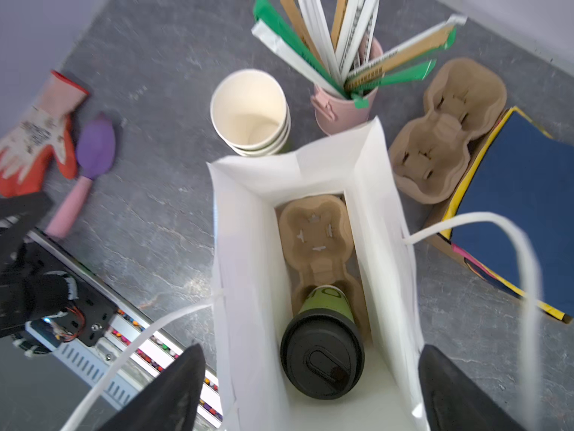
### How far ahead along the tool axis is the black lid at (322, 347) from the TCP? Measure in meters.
Roughly 0.108 m ahead of the tips.

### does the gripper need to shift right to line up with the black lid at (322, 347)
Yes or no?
yes

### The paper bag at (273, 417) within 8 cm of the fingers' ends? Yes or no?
no

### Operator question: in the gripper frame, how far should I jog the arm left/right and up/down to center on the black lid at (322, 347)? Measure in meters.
Shift 0.014 m to the right and 0.135 m down.

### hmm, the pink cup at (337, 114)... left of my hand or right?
Right, I think.

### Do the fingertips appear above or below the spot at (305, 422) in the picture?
In the picture, the fingertips are above the spot at (305, 422).

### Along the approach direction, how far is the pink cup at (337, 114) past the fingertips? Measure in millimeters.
About 312 mm.

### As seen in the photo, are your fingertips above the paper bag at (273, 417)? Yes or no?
Yes.

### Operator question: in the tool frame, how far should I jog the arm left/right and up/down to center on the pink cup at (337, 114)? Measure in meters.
To center the pink cup at (337, 114) on the tool axis, the gripper moves 0.042 m to the right and 0.048 m up.

